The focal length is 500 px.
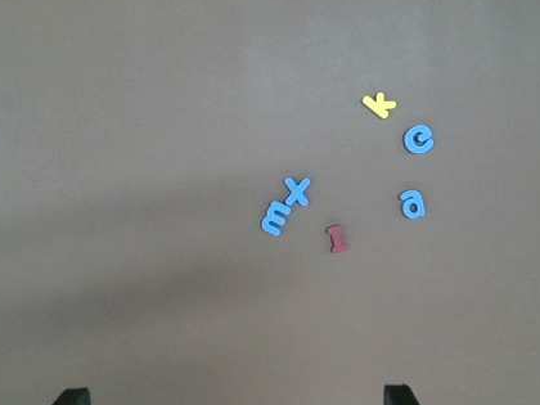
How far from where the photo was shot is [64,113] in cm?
54.6

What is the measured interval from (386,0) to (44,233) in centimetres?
45.9

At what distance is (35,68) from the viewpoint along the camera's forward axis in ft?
1.766

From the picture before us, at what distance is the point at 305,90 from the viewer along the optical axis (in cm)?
54.9

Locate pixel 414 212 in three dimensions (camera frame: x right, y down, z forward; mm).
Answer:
(165, 12, 568)

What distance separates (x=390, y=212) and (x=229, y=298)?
0.211m

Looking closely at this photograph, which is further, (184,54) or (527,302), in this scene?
(527,302)

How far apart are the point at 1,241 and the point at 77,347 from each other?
15.2cm

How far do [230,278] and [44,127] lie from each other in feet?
0.875

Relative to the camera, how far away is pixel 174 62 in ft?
1.774

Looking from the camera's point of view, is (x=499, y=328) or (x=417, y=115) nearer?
(x=417, y=115)

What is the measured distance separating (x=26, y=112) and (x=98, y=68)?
9.4cm

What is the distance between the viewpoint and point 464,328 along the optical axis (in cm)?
59.2

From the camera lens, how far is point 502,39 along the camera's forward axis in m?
0.543

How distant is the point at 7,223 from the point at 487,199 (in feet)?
1.805

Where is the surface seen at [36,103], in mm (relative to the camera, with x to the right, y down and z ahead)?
(-255, -108, 544)

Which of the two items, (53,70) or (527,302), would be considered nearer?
(53,70)

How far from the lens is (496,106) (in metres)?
0.554

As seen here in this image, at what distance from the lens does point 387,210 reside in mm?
570

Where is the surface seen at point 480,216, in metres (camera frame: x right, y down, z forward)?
(0.243, 0.017, 0.572)

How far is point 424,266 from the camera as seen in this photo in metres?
0.581
